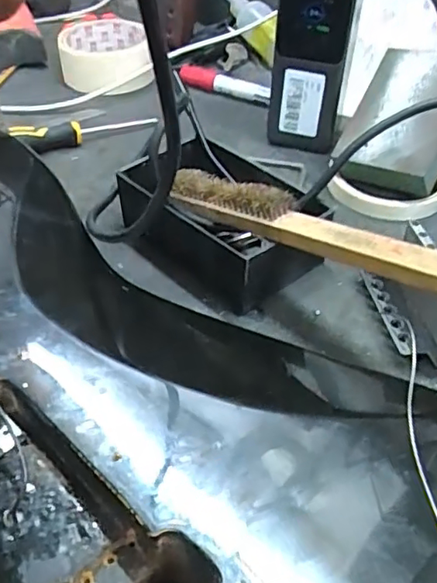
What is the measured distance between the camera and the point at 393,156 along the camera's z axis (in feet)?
1.273

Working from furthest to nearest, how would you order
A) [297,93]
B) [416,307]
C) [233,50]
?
[233,50] > [297,93] > [416,307]

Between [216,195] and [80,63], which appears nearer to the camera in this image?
[216,195]

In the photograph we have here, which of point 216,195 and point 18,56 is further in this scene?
point 18,56

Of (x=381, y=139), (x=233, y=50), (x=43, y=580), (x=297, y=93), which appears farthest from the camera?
(x=233, y=50)

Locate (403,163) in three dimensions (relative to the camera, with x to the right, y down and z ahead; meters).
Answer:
(0.125, -0.086, 0.382)

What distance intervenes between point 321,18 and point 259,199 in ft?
0.547

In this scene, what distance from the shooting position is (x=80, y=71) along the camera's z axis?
1.798ft

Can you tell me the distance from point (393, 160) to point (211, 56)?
0.280 meters

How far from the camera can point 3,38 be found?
550 mm

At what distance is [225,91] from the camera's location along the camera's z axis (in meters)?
0.531

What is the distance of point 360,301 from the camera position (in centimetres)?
34.2

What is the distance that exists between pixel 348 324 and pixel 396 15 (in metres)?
0.312

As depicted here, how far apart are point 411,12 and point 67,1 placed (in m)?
0.412

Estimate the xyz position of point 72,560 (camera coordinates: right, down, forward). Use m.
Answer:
(-0.051, 0.094, 0.197)

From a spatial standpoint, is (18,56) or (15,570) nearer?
(15,570)

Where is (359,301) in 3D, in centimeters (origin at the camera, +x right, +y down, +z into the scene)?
(8.5, 0.6, 34.2)

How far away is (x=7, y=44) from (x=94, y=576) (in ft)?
1.728

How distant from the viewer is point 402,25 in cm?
48.7

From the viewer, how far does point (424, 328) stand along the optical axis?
307 mm

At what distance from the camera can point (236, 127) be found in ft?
1.658

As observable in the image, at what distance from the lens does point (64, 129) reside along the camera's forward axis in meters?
0.461
